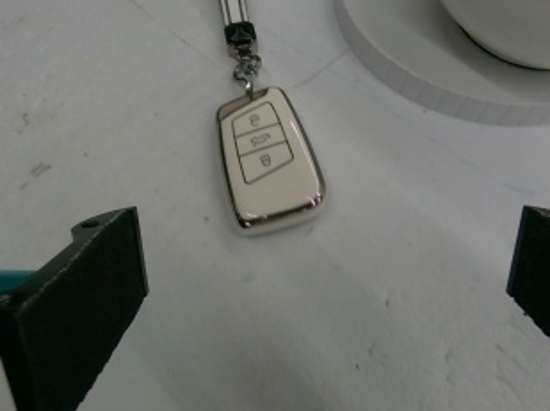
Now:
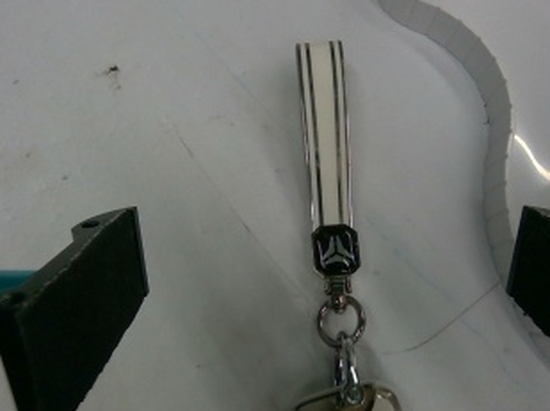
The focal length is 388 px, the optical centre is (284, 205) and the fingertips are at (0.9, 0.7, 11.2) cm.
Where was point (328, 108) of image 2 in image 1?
out of view
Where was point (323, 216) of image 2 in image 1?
[230, 18]
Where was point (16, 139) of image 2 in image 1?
[11, 11]
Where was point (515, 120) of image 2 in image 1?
out of view
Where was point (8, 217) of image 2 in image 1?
[8, 54]
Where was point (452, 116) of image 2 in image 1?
out of view
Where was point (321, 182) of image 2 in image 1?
[227, 0]
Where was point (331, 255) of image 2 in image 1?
[238, 36]
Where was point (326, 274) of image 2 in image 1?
[235, 45]
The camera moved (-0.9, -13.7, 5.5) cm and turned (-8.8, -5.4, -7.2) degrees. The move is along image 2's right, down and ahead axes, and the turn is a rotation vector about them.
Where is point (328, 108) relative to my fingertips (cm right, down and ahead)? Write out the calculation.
Same point in image 1: out of view, so can't triangulate
Estimated depth ≈ 13.8 cm
Right of the camera = (x - centre x) * depth / focal length = (328 - 284) * 13.8 / 388 = 1.6 cm
Down from the camera = (y - centre y) * depth / focal length = (108 - 205) * 13.8 / 388 = -3.5 cm
Offset = (right, down, depth) - fingertips = (1.6, -3.5, 13.8) - (0.9, 0.7, 11.2) = (0.7, -4.2, 2.6) cm
Between the fingers? no
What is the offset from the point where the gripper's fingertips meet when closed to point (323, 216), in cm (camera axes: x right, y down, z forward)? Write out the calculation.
Same point in image 1: (230, 18)
Lens distortion: small
With the camera's turn undone = (230, 18) rotated by (8.8, 5.4, 7.2) degrees = (293, -64)
Parallax in y = -64 - 216 = -280 px
Pixels from centre = -64 - 205 = -269 px
Depth = (focal length * move down - pixels from centre * move ahead) / parallax = (388 * (-13.7) - (-269) * 5.5) / (-280) = (-5315.6 - (-1479.5)) / (-280) = -3836.1 / (-280) = 13.7 cm
Right of the camera = (x - centre x) * depth / focal length = (323 - 284) * 13.7 / 388 = 1.4 cm
Down from the camera = (y - centre y) * depth / focal length = (216 - 205) * 13.7 / 388 = 0.4 cm
Offset = (right, down, depth) - fingertips = (1.4, 0.4, 13.7) - (0.9, 0.7, 11.2) = (0.5, -0.3, 2.5) cm
Between the fingers? no
